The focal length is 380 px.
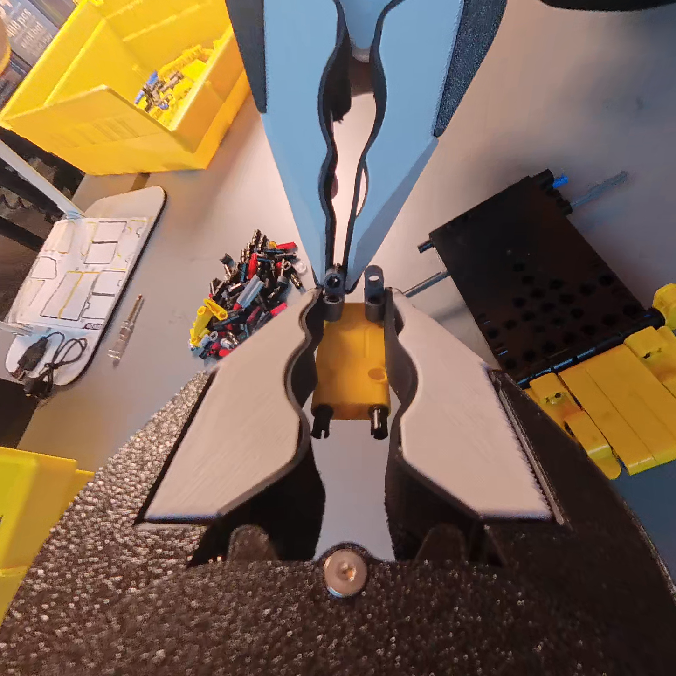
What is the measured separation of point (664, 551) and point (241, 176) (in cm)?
38.3

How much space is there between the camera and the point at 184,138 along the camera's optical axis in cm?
34.8

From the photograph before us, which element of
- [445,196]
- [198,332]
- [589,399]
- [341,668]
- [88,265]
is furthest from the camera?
[88,265]

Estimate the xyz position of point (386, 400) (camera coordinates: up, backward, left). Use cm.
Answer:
(-1.8, -11.1, -1.5)

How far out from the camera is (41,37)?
1.596 feet

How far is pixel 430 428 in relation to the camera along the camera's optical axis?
0.079 m

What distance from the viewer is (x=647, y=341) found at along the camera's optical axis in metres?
0.125

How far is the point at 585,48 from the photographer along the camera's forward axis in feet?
0.725

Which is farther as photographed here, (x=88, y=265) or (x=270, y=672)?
(x=88, y=265)

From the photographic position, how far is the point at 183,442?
7.8cm

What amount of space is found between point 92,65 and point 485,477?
68.9 cm

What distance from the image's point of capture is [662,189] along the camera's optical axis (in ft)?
0.560

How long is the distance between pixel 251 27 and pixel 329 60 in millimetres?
27

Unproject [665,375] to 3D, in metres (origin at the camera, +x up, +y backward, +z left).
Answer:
(-0.012, -0.121, -0.110)

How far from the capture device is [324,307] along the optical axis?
135 millimetres

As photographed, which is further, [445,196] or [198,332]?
[198,332]

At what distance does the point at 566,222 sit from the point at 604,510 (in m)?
0.143

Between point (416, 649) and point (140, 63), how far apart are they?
0.730 metres

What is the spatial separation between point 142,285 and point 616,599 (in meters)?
0.397

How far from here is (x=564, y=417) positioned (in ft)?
0.427

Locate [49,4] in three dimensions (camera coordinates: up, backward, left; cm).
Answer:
(41.3, -48.1, 35.6)

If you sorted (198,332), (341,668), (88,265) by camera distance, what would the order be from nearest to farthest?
(341,668)
(198,332)
(88,265)

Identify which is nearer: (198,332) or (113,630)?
(113,630)
